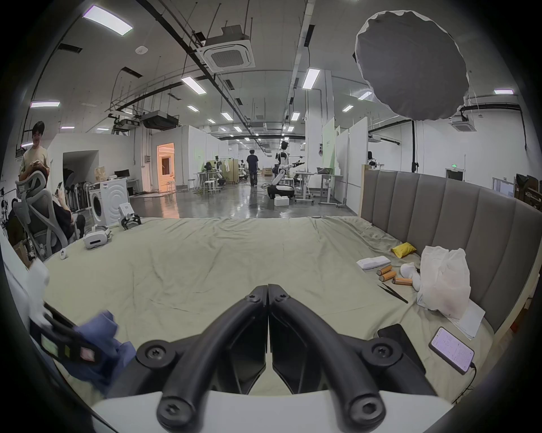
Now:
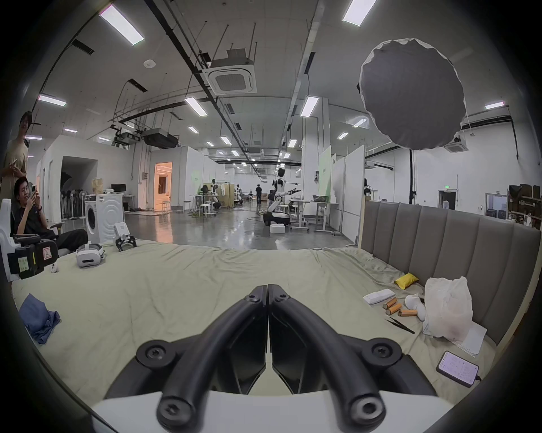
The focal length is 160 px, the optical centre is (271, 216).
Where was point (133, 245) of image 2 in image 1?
[138, 223]
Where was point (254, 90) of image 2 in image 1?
[252, 65]
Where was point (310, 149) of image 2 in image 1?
[314, 122]
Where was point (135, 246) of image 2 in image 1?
[139, 224]
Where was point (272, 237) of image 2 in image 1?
[277, 209]
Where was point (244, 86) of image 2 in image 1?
[241, 61]
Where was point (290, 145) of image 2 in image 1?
[293, 118]
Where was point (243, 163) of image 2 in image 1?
[246, 138]
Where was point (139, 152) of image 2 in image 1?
[140, 136]
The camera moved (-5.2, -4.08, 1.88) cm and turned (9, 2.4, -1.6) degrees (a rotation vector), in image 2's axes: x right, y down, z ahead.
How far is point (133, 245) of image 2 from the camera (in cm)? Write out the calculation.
Match in image 1: (138, 223)
Lens distortion: too large to triangulate
Depth ~ 84.0 cm
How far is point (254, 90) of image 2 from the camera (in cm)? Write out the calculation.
Match in image 1: (252, 65)
Lens distortion: too large to triangulate
Depth ~ 292.5 cm
